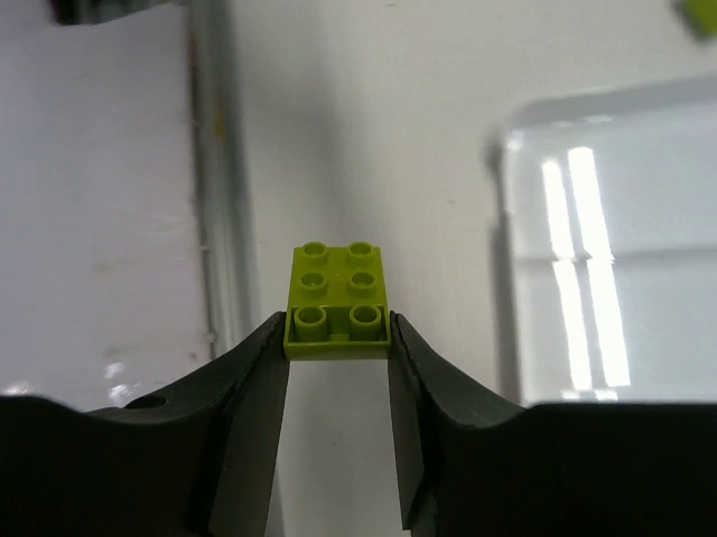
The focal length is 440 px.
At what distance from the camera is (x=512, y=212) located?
253 mm

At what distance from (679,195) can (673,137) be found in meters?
0.032

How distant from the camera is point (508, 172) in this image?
255 millimetres

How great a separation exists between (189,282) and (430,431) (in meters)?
0.276

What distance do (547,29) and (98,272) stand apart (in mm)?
350

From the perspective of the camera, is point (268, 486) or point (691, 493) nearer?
point (691, 493)

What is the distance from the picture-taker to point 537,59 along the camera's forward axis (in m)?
0.256

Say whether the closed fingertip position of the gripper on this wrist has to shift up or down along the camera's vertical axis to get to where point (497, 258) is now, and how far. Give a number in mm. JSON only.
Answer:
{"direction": "up", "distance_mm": 26}

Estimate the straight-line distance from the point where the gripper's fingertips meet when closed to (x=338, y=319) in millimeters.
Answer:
14

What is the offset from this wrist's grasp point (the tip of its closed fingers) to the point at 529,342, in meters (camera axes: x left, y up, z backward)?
(-0.103, -0.022, -0.098)

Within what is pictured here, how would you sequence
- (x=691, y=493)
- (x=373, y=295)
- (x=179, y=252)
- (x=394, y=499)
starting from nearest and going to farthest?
(x=691, y=493), (x=373, y=295), (x=394, y=499), (x=179, y=252)

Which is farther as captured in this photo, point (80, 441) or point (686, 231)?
point (686, 231)

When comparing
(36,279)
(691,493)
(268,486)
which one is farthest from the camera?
(36,279)

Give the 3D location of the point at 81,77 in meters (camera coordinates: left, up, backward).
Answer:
(0.223, 0.158, -0.348)

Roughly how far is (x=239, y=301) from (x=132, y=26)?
0.767 ft

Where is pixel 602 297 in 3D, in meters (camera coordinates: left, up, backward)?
(-0.133, -0.012, -0.238)

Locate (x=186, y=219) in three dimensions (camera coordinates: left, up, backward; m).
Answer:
(0.123, 0.040, -0.312)

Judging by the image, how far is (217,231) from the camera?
0.307 m

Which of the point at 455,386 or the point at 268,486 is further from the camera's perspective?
the point at 268,486

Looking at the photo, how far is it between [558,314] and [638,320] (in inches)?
1.56

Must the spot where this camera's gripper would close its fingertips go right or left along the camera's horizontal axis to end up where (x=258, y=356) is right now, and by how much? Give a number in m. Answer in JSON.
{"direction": "left", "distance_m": 0.018}

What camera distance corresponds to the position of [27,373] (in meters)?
0.347

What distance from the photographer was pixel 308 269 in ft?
0.501

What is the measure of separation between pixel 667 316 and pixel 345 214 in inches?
7.46

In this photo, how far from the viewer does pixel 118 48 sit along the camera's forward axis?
0.339m

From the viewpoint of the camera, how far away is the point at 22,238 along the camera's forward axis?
35.6 centimetres

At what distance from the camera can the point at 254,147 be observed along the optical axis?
30.3 cm
